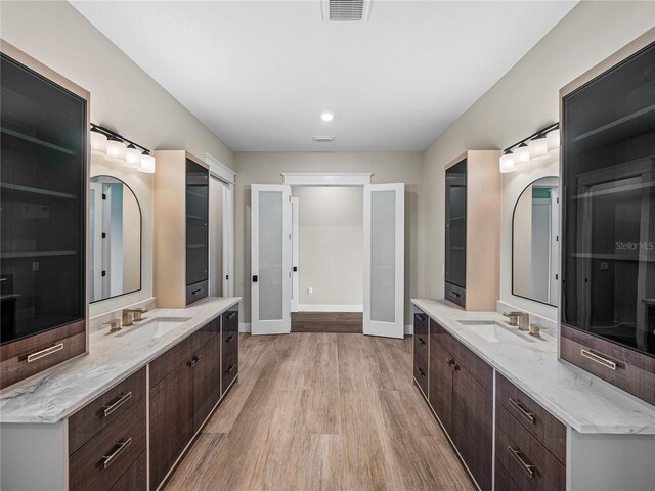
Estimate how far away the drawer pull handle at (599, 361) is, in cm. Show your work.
Endpoints: (580, 351), (617, 368)
Physical span: about 16.7 cm
Span in the image = sqrt((617 - 580)^2 + (368 - 351)^2) = 41 px
Focal length: about 320 px
Distance from the camera = focal length * physical span / span in the image = 320 * 16.7 / 41 = 130.3 cm
